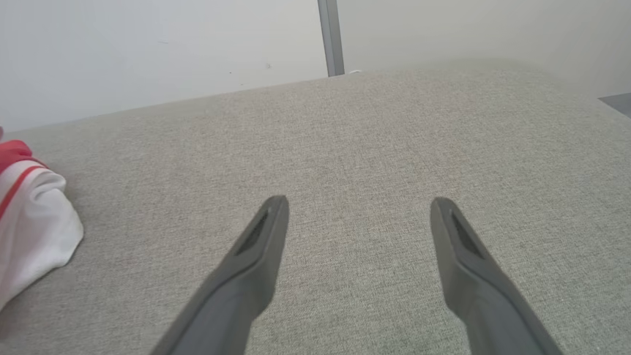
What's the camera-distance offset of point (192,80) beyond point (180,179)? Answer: 33.5 cm.
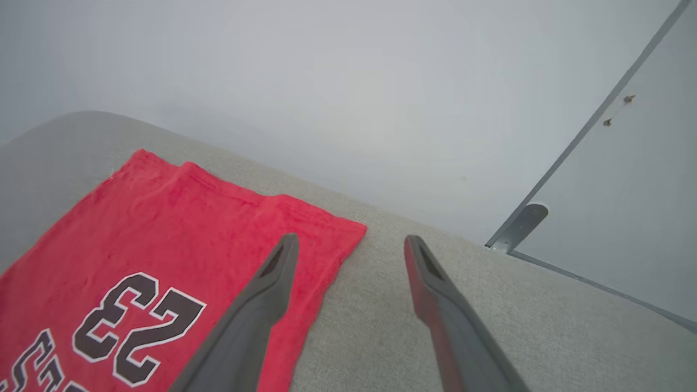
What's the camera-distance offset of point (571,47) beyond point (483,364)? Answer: 21.7 cm.
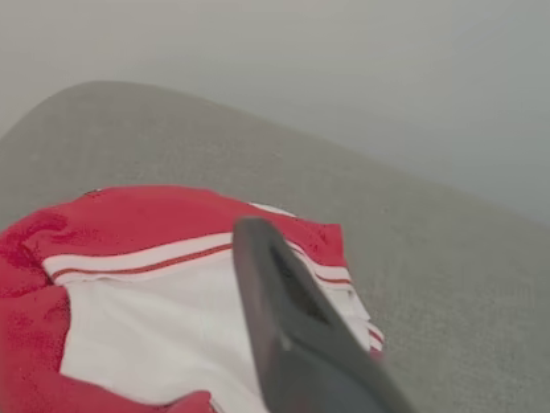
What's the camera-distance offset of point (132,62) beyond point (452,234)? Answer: 21.9 cm.
